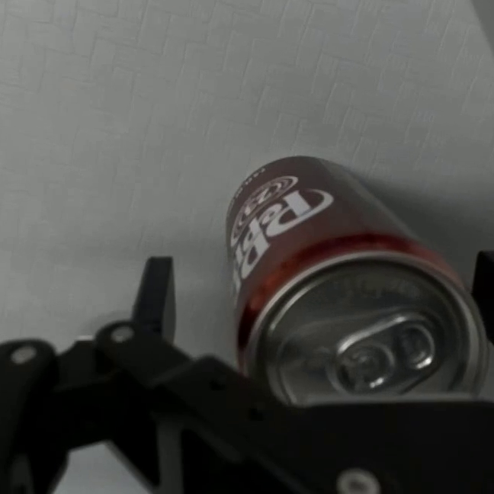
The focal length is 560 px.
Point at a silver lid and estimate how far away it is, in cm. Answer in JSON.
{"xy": [371, 335], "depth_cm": 12.7}
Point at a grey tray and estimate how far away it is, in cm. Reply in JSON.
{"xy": [12, 106], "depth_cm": 21.0}
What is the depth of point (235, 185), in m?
0.22
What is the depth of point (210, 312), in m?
0.24
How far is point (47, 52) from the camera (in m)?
0.20
